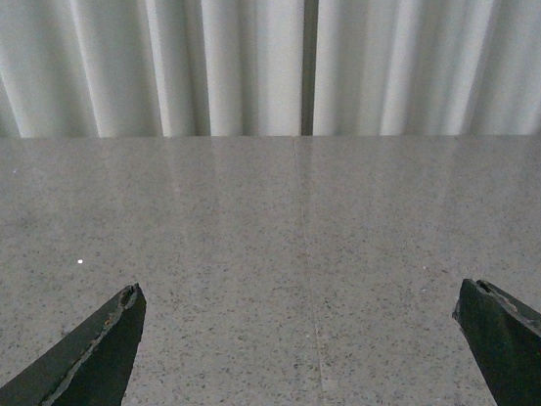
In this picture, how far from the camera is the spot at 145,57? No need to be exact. 0.65 m
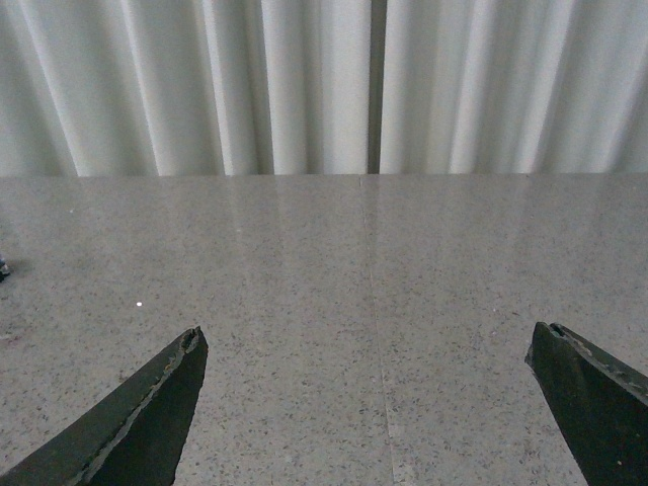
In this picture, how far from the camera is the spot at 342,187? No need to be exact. 0.61 m
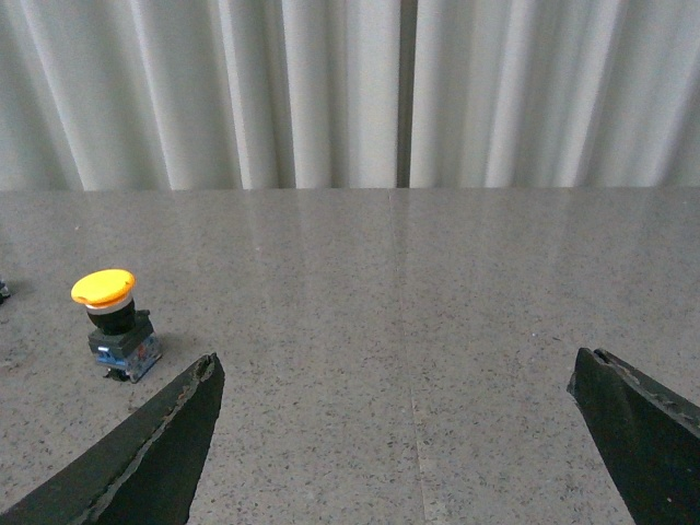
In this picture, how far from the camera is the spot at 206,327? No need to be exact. 0.37 m
